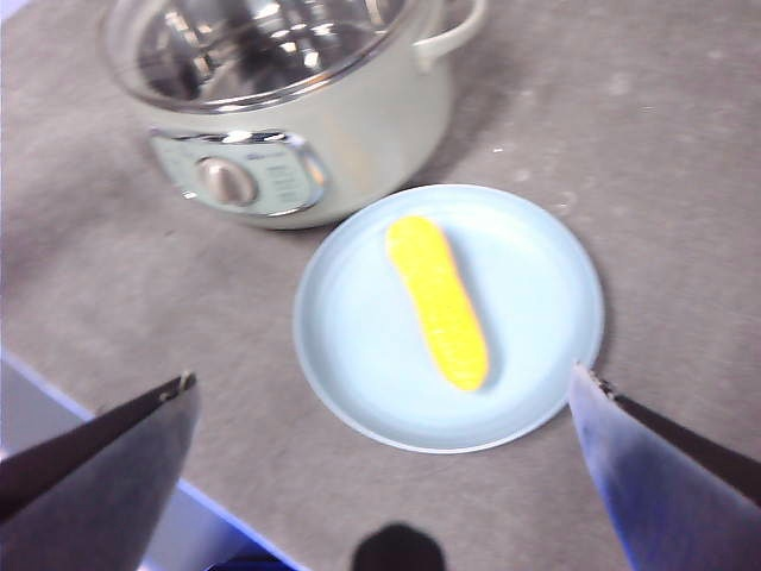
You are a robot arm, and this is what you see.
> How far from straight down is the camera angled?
About 33 deg
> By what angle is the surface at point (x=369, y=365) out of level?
About 2 deg
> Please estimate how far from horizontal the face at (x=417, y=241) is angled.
About 3 deg
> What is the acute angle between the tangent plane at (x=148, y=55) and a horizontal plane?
About 68 deg
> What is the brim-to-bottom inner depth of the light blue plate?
About 19 mm
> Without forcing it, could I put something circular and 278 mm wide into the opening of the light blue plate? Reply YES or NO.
NO
